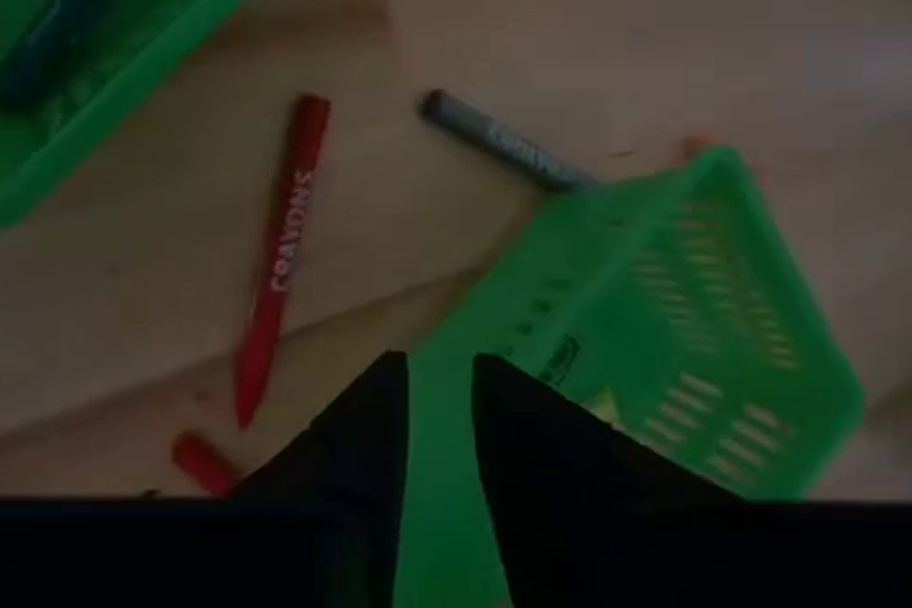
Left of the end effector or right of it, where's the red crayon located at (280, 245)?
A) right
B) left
B) left
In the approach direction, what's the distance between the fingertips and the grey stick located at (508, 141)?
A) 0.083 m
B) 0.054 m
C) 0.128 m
A) 0.083 m
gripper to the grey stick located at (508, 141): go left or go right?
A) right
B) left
A) right
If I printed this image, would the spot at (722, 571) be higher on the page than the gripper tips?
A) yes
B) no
B) no
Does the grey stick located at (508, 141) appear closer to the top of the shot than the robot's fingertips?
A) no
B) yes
B) yes
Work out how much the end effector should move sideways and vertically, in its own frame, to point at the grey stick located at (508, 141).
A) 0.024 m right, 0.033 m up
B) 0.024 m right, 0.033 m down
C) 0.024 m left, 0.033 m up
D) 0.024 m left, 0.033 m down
A) 0.024 m right, 0.033 m up
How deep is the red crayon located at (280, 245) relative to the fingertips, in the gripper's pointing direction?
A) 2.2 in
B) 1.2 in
A) 2.2 in
